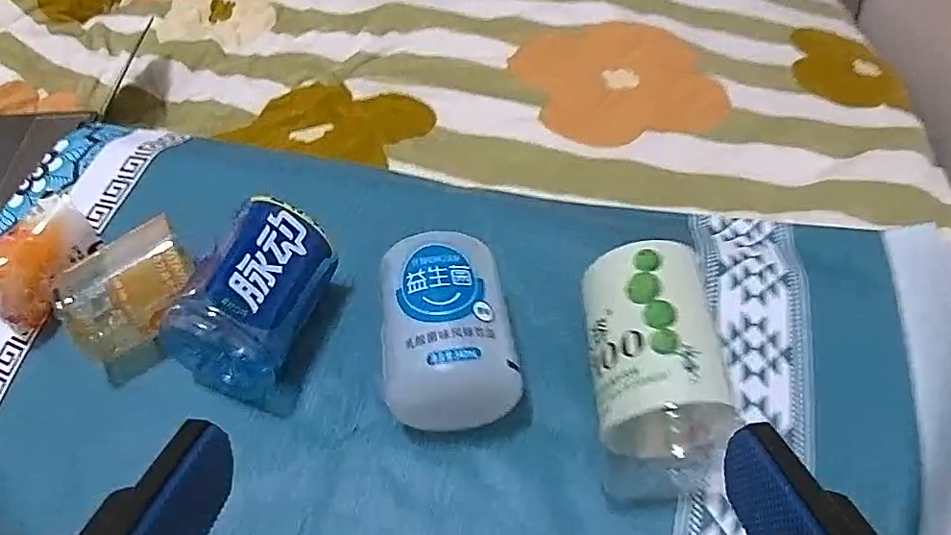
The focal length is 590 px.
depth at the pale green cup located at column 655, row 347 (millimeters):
234
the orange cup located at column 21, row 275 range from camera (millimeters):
282
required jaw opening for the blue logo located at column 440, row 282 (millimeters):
37
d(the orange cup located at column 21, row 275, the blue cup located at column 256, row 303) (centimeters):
18
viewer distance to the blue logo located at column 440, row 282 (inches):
10
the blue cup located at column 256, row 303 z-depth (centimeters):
26
